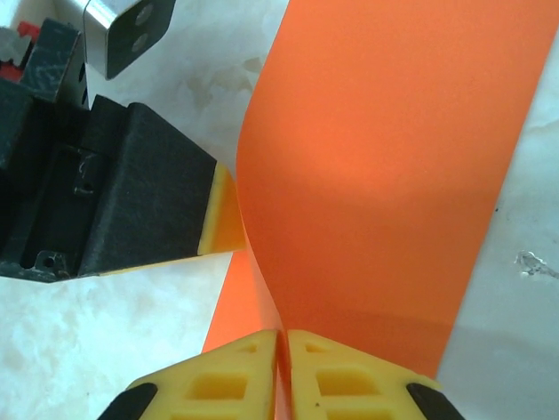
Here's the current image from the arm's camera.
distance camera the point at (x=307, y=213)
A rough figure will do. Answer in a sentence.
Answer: From the lens, the point at (x=307, y=213) is about 15cm away.
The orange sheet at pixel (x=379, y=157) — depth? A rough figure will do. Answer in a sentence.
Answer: The camera sees the orange sheet at pixel (x=379, y=157) at a depth of 14cm.
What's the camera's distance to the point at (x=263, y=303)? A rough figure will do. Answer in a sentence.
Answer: The range from the camera to the point at (x=263, y=303) is 15cm.
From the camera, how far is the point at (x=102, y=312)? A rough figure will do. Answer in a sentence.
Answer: From the viewpoint of this photo, the point at (x=102, y=312) is 20cm away.
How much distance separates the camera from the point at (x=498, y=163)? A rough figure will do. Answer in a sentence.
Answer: Along the camera's viewing axis, the point at (x=498, y=163) is 12cm out.
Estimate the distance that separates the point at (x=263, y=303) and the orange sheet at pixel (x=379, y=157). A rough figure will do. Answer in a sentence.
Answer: The direct distance between the point at (x=263, y=303) and the orange sheet at pixel (x=379, y=157) works out to 8cm.
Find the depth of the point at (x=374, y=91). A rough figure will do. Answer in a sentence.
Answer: In this image, the depth of the point at (x=374, y=91) is roughly 14cm.
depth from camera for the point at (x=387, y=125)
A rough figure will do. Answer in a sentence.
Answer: The point at (x=387, y=125) lies at roughly 14cm from the camera.
